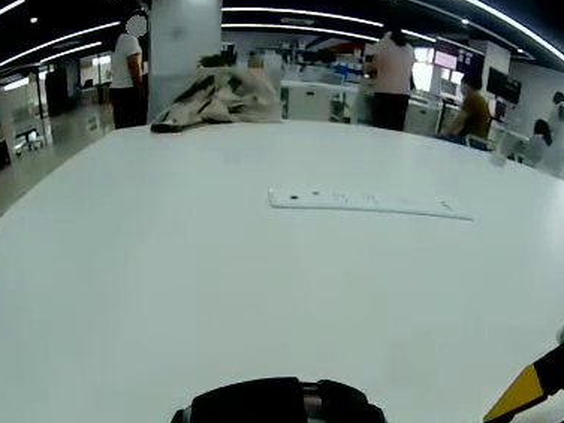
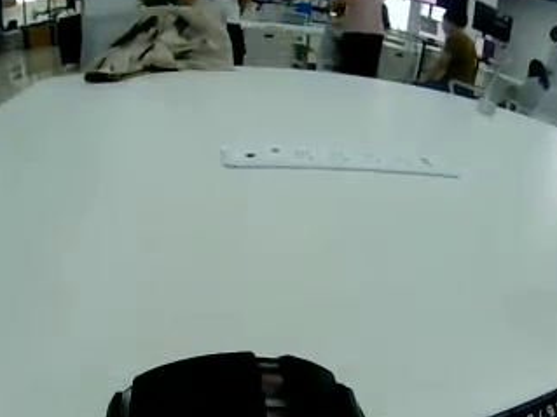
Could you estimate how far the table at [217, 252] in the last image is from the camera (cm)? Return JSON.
{"value_cm": 26.3}

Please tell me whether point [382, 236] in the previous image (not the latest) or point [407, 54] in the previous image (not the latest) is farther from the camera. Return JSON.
{"value": "point [407, 54] in the previous image (not the latest)"}

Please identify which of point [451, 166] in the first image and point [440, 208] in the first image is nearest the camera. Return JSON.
{"value": "point [440, 208] in the first image"}

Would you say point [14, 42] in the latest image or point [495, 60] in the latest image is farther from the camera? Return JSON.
{"value": "point [14, 42] in the latest image"}

